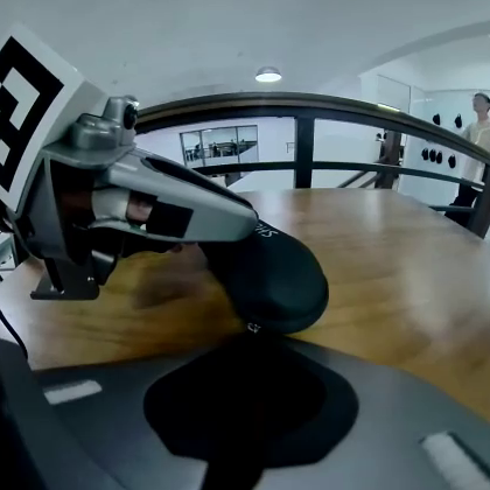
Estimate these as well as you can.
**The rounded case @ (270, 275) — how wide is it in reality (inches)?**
around 2.6 in

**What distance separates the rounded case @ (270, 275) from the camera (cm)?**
around 10.8 cm

